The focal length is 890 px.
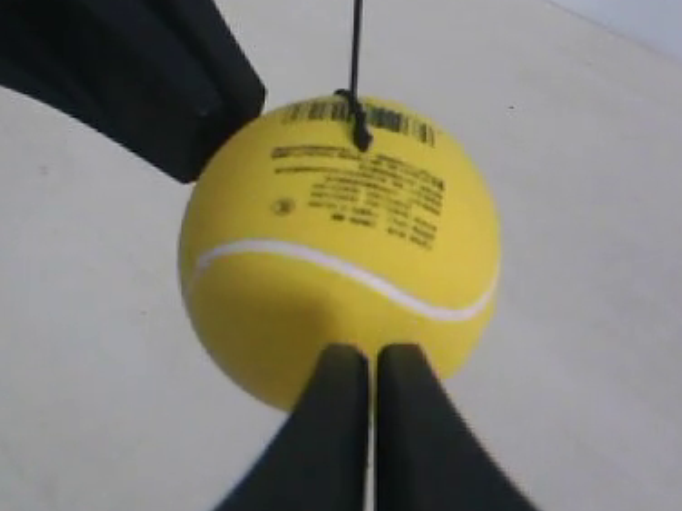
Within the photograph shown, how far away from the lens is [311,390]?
102 millimetres

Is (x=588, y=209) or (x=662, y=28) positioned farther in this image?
(x=662, y=28)

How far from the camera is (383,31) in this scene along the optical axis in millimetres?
593

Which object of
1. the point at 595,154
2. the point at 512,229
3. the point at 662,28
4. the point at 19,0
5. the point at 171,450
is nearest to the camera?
the point at 19,0

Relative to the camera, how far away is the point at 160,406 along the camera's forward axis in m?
0.331

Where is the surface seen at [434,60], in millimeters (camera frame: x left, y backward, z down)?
(-60, -565, -125)

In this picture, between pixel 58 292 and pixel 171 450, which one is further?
pixel 58 292

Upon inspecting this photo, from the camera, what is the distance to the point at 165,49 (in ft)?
0.494

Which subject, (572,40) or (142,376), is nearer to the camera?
(142,376)

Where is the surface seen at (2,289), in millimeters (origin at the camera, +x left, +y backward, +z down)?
(136, -373, 13)

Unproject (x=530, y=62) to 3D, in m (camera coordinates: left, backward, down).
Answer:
(-0.125, -0.574, -0.127)

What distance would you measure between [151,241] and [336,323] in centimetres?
29.6

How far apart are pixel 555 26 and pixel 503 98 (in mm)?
127

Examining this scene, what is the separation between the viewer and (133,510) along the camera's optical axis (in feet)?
0.977

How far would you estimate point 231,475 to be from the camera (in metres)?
0.310

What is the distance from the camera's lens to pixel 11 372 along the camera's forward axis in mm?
339

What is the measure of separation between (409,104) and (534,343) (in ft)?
0.652

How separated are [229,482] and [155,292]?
99mm

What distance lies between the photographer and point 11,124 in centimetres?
46.8

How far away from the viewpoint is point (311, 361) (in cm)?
12.3

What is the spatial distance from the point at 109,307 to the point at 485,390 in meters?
0.153

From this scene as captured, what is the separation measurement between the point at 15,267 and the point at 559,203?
0.840ft

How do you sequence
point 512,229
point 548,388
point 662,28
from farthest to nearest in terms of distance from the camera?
point 662,28 > point 512,229 > point 548,388
